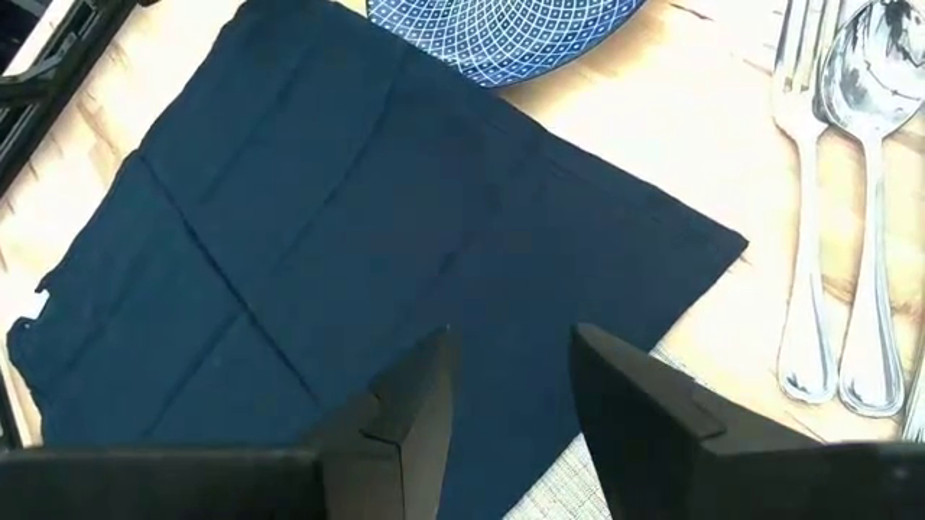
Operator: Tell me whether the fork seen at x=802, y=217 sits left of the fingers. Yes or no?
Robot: No.
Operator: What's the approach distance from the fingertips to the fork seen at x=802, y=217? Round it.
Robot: 4 in.
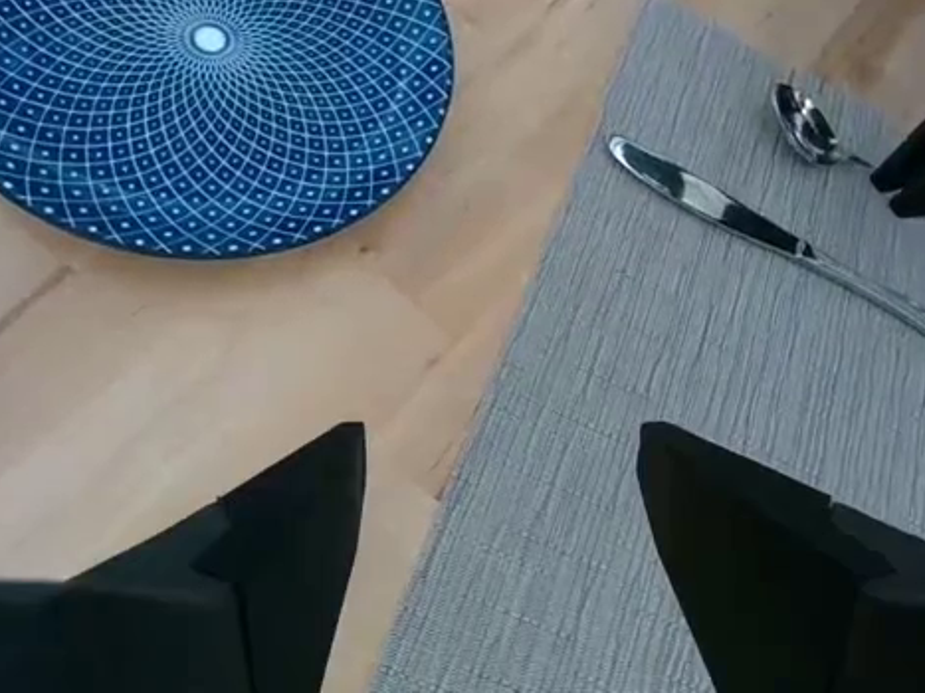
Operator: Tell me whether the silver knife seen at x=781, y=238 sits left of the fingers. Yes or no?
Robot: No.
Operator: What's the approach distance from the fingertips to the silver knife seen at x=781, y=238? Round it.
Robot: 10 in.
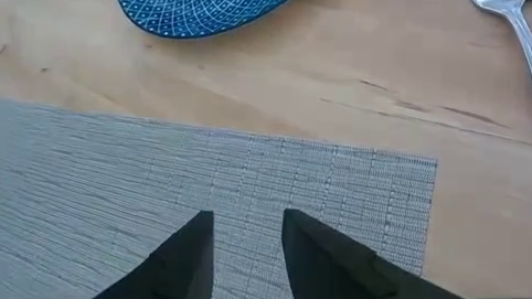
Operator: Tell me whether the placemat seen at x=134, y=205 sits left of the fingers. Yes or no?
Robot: Yes.
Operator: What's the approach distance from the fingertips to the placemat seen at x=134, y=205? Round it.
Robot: 6 in.
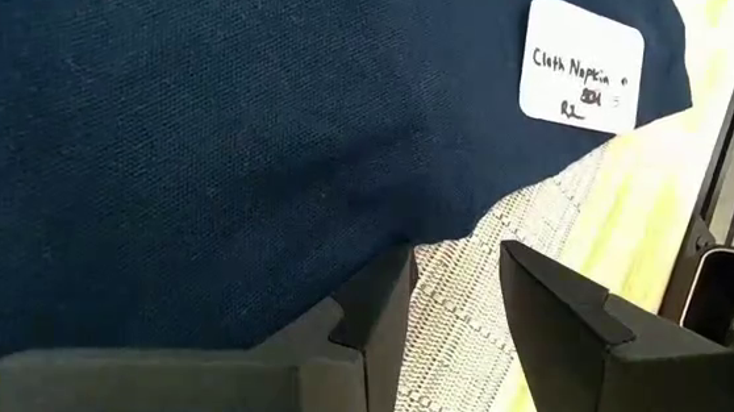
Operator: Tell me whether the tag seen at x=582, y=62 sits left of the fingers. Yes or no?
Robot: No.
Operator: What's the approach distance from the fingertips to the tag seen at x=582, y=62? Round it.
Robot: 2 in.
